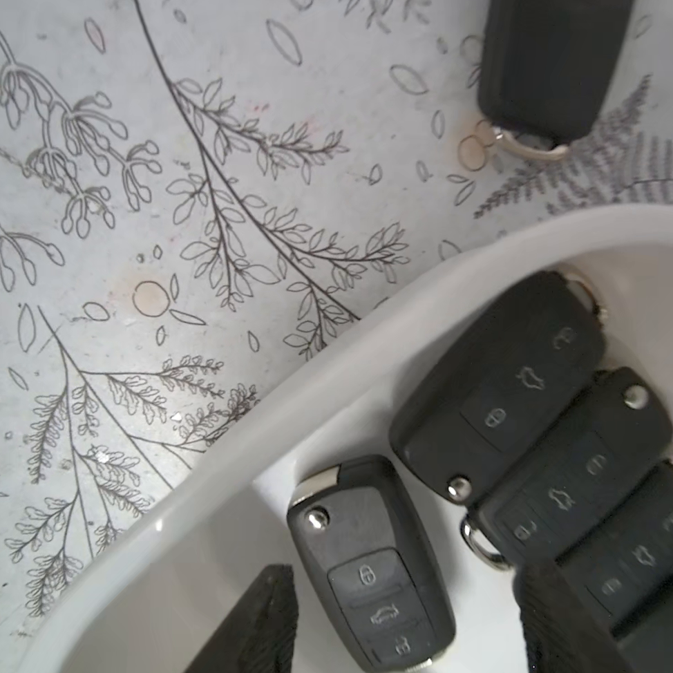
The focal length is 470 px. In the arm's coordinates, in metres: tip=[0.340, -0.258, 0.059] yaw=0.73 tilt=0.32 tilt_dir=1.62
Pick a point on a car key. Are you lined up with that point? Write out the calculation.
Car key: pixel (371, 564)
Where the gripper would land: (376, 487)
Error right in the picture ≈ -0.003 m
Error up in the picture ≈ -0.021 m
Picture right, in the arm's axes = (cos(yaw), sin(yaw)) = (cos(0.73), sin(0.73)) = (0.745, 0.667)
Picture up, in the arm's axes = (-sin(yaw), cos(yaw)) = (-0.667, 0.745)
Move = error right × picture right + error up × picture up = -0.003 × (0.745, 0.667) + (-0.021) × (-0.667, 0.745) = (0.012, -0.018) m
Goal = tip + move = (0.340, -0.258) + (0.012, -0.018) = (0.352, -0.276) m
Length of the move = √(0.012² + (-0.018)²) = 0.022 m
Lined up (within 0.02 m)? 0.022 ≥ 0.02, so no
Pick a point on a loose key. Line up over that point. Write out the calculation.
Loose key: pixel (562, 14)
Where the gripper would land: (376, 487)
Error right in the picture ≈ 0.046 m
Error up in the picture ≈ 0.111 m
Picture right, in the arm's axes = (cos(yaw), sin(yaw)) = (cos(0.73), sin(0.73)) = (0.745, 0.667)
Picture up, in the arm's axes = (-sin(yaw), cos(yaw)) = (-0.667, 0.745)
Move = error right × picture right + error up × picture up = 0.046 × (0.745, 0.667) + 0.111 × (-0.667, 0.745) = (-0.040, 0.113) m
Goal = tip + move = (0.340, -0.258) + (-0.040, 0.113) = (0.300, -0.145) m
Length of the move = √((-0.040)² + 0.113²) = 0.120 m
Lined up already (within 0.02 m)? 0.120 ≥ 0.02, so no
